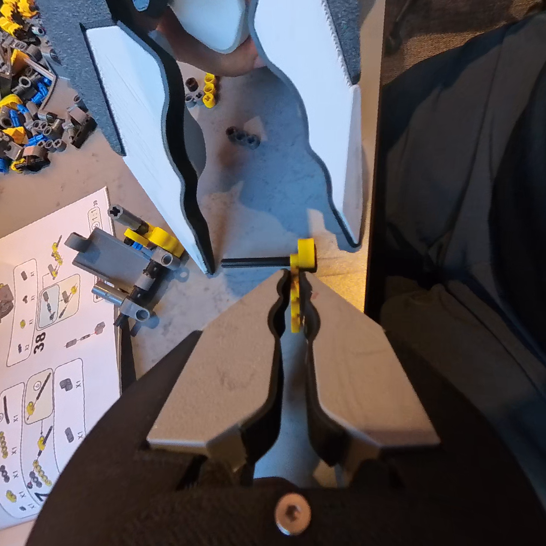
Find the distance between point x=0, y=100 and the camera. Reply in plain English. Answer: I'd estimate 27.4 cm.
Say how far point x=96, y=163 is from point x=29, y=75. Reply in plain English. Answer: My estimate is 11.5 cm.
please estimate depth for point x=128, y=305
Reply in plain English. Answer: Close to 16.5 cm.
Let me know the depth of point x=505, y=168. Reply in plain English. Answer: Roughly 21.2 cm from the viewpoint.
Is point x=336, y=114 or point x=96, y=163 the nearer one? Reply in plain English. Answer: It looks like point x=336, y=114 is nearer.
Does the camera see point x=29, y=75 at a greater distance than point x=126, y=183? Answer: Yes.
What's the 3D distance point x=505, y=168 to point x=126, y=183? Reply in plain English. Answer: The distance is about 26.3 cm.
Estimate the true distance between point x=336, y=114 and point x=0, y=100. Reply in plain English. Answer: About 29.4 cm.
